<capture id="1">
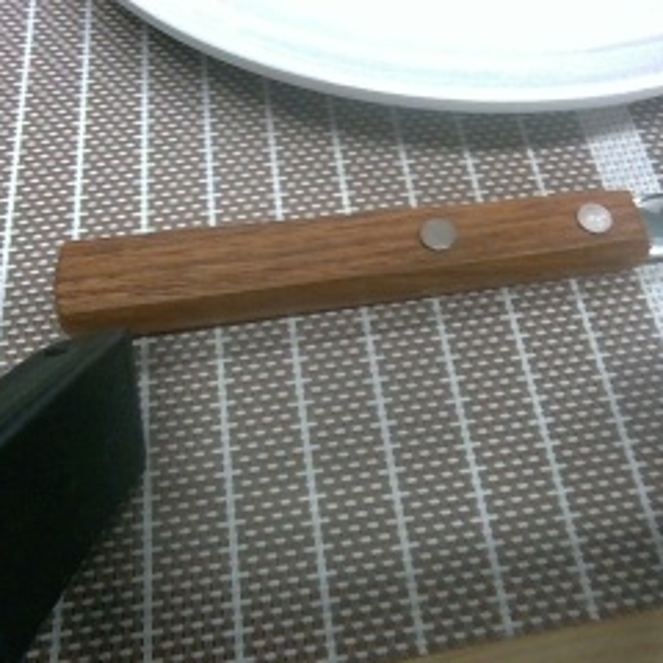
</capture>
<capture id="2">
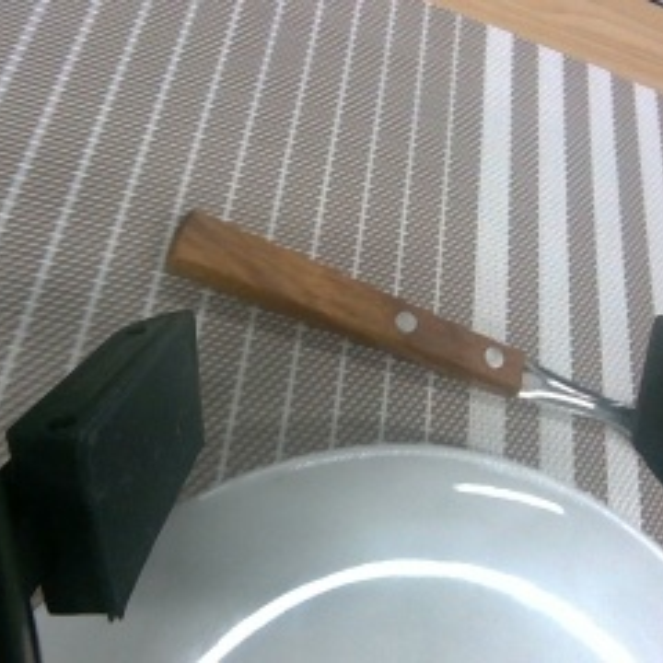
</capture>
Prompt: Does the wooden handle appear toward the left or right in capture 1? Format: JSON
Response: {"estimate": "left"}

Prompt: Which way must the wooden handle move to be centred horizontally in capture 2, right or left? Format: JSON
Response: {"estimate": "right"}

